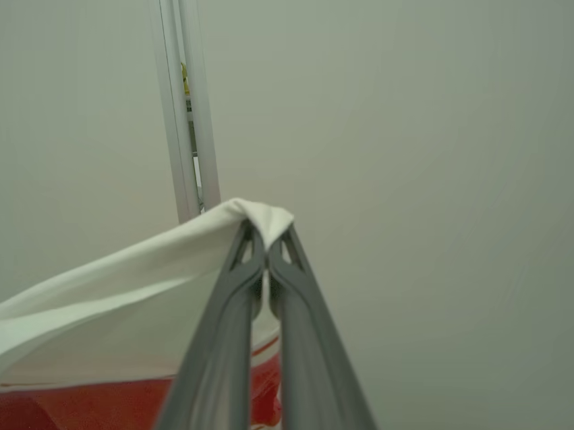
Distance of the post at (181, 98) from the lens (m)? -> 0.555 m
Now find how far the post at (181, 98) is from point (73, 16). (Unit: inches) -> 9.3 in
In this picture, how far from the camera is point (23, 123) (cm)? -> 54.9 cm
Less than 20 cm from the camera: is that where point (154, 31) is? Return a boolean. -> false
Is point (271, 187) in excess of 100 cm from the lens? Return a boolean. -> false
